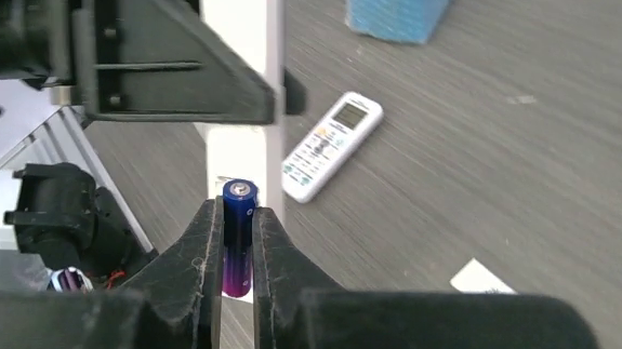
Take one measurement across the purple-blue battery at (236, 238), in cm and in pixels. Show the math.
True span: about 3.3 cm
Edges: (232, 296), (241, 179)
Apparent span = sqrt((241 - 232)^2 + (296 - 179)^2) = 117 px
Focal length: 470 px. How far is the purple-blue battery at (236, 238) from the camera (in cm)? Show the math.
Distance from the camera = focal length * true span / apparent span = 470 * 3.3 / 117 = 13.3 cm
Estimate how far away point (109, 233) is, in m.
0.495
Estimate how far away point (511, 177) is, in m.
0.411
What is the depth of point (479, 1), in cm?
52.5
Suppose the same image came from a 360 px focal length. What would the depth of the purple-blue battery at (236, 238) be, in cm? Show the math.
Distance from the camera = focal length * true span / apparent span = 360 * 3.3 / 117 = 10.2 cm
